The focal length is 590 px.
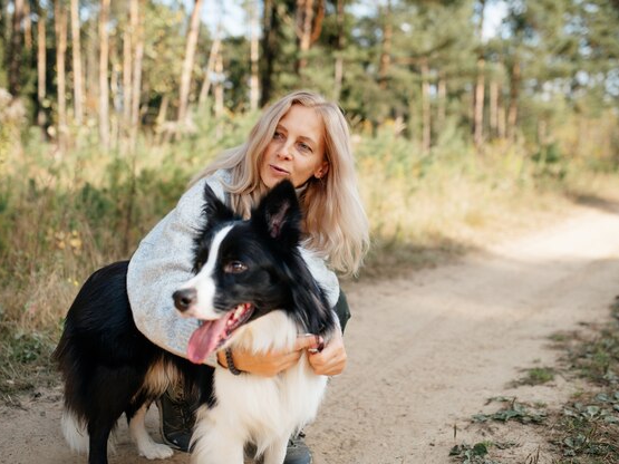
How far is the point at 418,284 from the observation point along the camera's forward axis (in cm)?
689

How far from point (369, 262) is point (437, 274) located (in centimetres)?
90

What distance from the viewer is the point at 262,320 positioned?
94.8 inches

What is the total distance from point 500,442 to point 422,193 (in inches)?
295

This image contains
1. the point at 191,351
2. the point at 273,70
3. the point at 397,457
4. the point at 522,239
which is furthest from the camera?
the point at 273,70

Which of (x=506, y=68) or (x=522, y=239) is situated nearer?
(x=522, y=239)

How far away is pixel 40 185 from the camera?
19.0 ft

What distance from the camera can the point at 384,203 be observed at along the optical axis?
29.8ft

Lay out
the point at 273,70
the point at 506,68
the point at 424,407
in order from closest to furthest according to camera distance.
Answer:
the point at 424,407 < the point at 273,70 < the point at 506,68

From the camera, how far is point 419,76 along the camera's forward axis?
19185 mm

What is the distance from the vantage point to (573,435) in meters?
3.14

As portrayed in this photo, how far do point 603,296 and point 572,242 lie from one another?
159 inches

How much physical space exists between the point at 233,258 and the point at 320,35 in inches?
717

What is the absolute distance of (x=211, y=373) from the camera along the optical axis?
2525 millimetres

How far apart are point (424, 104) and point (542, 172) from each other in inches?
511

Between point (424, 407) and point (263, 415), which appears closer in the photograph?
point (263, 415)

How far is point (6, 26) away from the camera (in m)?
29.3

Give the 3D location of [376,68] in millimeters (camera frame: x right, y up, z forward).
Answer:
(2211, 5406, 19548)

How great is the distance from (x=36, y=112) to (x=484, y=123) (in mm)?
26853

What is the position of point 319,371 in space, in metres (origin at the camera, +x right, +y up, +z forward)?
(0.04, -0.61, 2.56)

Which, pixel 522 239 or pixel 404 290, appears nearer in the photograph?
pixel 404 290

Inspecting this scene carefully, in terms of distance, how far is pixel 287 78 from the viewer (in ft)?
53.6

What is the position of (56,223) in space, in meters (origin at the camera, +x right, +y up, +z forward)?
(-2.28, 0.08, 5.25)
